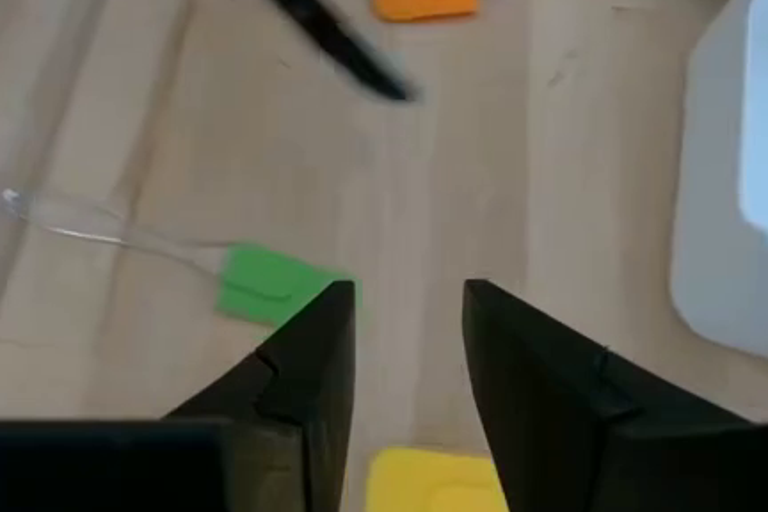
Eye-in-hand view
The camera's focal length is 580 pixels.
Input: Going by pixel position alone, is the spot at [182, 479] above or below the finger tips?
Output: below
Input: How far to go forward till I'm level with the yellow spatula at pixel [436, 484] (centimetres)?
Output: 8.1 cm
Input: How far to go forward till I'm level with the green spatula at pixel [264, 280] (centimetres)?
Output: 13.5 cm
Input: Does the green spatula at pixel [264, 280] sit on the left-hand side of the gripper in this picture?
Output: yes
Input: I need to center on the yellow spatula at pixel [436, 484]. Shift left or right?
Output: right
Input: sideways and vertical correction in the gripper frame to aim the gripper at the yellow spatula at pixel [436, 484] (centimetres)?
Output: 2.3 cm right, then 13.2 cm down
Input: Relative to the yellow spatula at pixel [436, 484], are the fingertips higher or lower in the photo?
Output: higher
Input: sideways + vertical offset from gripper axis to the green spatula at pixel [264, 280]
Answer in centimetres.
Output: 5.1 cm left, then 6.8 cm down
